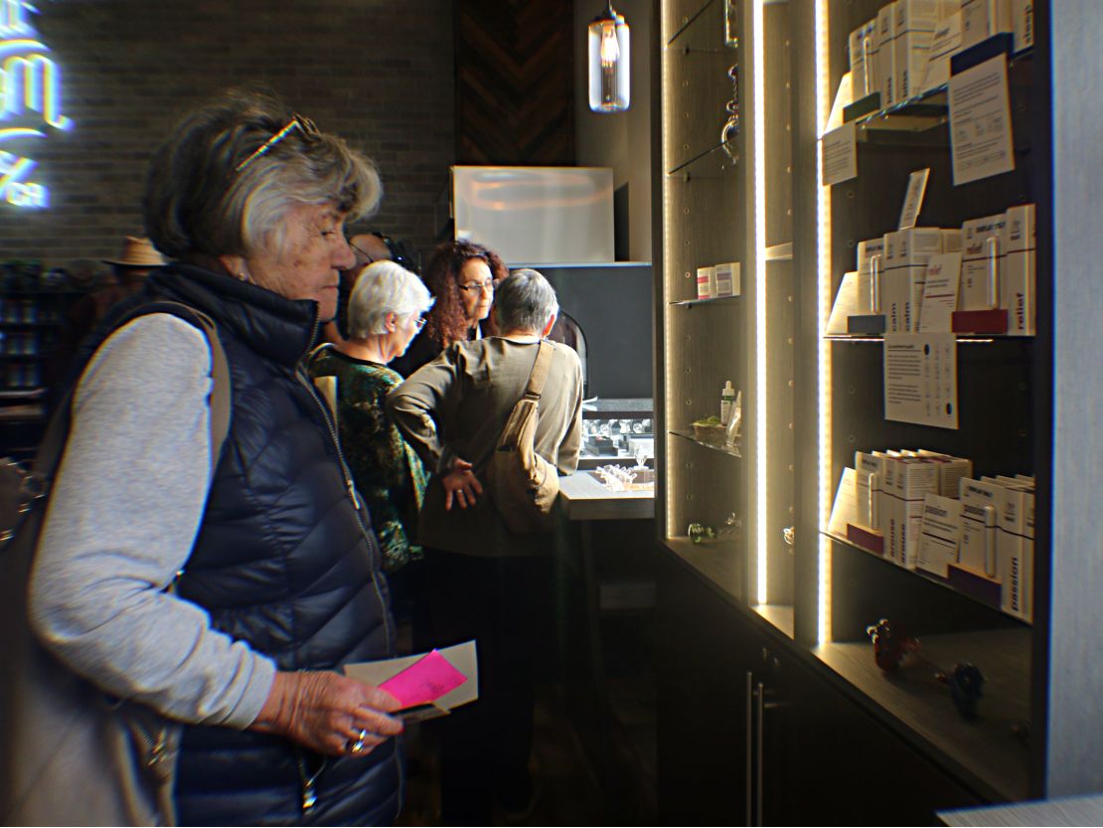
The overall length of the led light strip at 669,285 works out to 1.25 metres.
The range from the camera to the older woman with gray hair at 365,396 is 3.72 metres.
